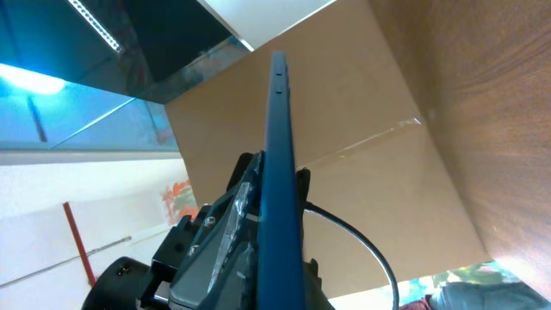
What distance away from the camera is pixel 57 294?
1.73m

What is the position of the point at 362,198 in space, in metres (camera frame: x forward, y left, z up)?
(0.790, -0.251, -0.124)

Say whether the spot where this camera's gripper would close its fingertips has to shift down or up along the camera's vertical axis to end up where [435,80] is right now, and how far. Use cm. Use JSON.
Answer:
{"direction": "up", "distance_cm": 18.1}

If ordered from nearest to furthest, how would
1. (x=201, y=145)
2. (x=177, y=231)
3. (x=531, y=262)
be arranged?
(x=177, y=231)
(x=531, y=262)
(x=201, y=145)

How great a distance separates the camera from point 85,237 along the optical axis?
194.0 centimetres

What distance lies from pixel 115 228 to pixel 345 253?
6.519 feet

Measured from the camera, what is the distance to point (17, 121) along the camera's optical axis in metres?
1.06

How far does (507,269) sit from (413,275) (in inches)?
8.34

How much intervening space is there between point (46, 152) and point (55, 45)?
0.63 metres

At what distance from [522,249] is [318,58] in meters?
0.63

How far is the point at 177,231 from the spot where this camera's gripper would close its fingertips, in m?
0.11

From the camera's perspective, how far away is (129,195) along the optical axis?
2317mm

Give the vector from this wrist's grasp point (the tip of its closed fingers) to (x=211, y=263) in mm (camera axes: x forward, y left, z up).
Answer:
(36, 29, -17)

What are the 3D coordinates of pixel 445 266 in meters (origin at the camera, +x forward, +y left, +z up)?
(0.723, -0.450, -0.292)

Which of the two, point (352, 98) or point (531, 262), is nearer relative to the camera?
point (531, 262)

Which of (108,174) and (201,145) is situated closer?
(201,145)

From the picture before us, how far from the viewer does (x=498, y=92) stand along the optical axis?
359 mm

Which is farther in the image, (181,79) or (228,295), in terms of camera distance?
(181,79)

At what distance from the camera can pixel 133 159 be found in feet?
5.24

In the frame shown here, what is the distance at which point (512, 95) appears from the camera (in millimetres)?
334

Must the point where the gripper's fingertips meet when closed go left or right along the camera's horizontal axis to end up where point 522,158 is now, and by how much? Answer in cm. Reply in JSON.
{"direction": "right", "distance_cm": 33.5}

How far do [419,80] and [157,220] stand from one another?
2459 mm

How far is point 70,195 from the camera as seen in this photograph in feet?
5.88

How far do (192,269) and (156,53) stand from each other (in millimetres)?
878

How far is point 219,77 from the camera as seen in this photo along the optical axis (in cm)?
92.3

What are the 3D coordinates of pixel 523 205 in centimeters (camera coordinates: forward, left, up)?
(42.1, -38.0, -7.7)

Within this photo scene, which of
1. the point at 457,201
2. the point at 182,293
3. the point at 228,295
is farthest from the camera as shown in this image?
the point at 457,201
